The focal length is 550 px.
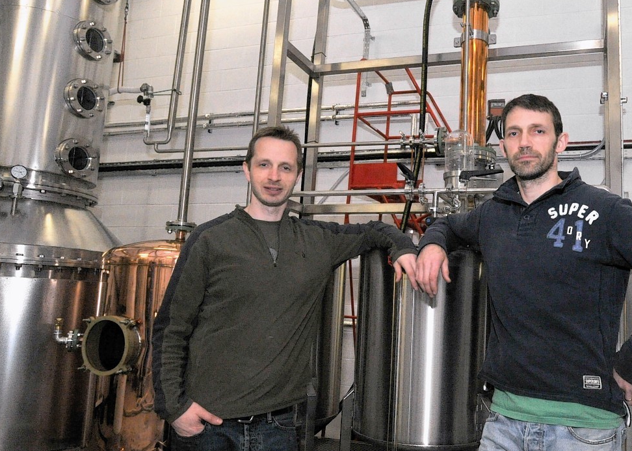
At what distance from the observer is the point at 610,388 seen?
111 centimetres

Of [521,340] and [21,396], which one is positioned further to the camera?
[21,396]

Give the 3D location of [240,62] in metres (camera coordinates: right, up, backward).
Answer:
(-0.57, 1.24, -4.30)

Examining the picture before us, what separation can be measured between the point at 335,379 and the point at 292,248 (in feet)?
3.59

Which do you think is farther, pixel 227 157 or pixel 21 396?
pixel 227 157

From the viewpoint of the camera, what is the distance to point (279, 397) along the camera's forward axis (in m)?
1.43

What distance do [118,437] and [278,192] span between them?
142 cm

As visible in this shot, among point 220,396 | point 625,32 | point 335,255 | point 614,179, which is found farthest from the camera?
point 625,32

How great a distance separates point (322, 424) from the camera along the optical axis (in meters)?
2.42

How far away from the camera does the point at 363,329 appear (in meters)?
2.04

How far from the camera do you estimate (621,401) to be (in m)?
1.12

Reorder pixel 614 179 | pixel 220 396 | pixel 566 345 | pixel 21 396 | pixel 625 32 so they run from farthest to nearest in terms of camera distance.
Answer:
pixel 625 32, pixel 21 396, pixel 614 179, pixel 220 396, pixel 566 345

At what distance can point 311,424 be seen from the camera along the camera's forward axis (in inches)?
76.9

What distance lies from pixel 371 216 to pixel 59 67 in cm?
200

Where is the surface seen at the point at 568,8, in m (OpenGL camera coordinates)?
(1.57, 1.35, -3.37)

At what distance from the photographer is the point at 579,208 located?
1192mm

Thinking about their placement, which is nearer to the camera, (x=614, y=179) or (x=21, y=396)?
(x=614, y=179)

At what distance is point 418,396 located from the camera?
184cm

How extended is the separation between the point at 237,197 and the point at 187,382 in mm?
2688

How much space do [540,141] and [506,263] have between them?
0.98 feet

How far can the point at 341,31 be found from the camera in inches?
155

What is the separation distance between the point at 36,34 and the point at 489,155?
241 cm

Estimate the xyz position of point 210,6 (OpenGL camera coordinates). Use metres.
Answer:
(-0.83, 1.74, -4.51)
